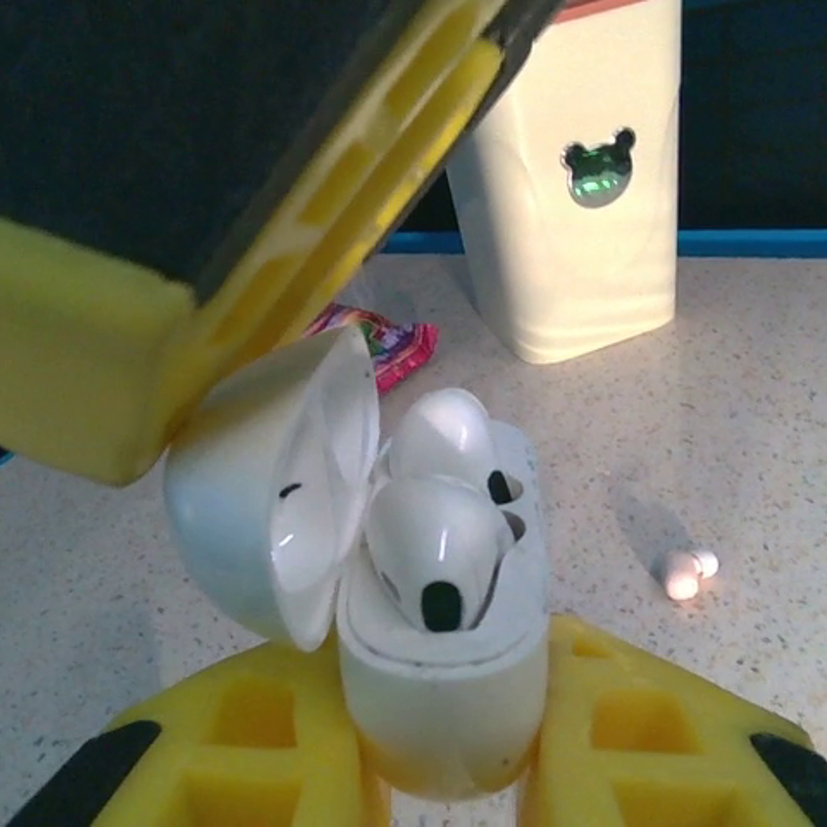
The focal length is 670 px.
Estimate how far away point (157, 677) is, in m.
0.299
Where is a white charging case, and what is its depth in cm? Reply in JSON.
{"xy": [274, 466], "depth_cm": 6.0}
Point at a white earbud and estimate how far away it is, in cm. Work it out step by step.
Position in the image: (438, 538)
Endpoints: (366, 525), (495, 577)
Apparent span = sqrt((495 - 366)**2 + (577 - 525)**2) = 139 px
Actual span ~ 1.3 cm
Depth = focal length * actual span / apparent span = 670 * 1.3 / 139 = 6.3 cm
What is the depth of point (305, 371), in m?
0.072
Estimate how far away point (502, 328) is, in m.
0.469
